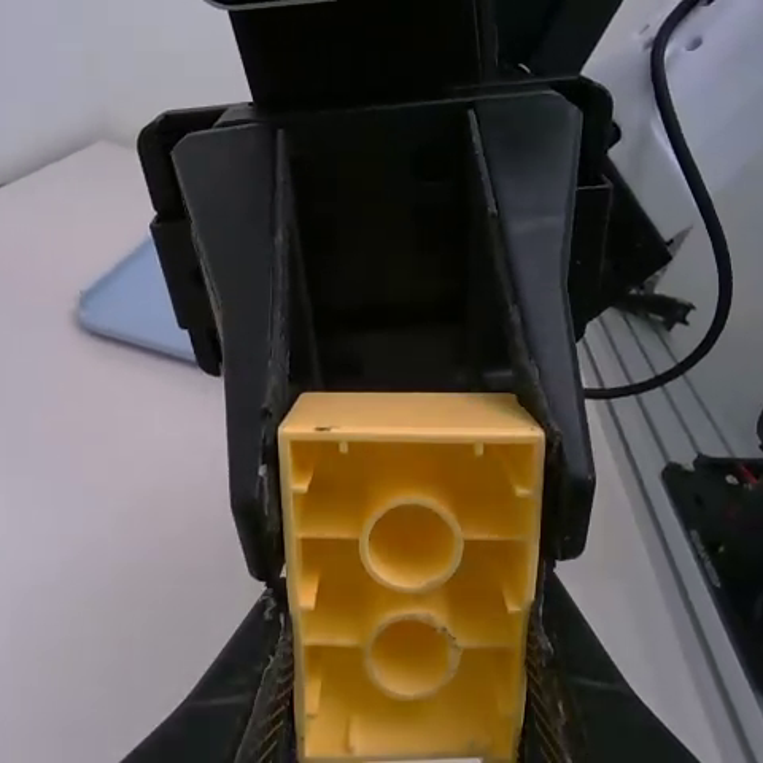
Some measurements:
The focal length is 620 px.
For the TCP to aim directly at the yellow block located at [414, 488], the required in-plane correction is 0.004 m right and 0.028 m up.
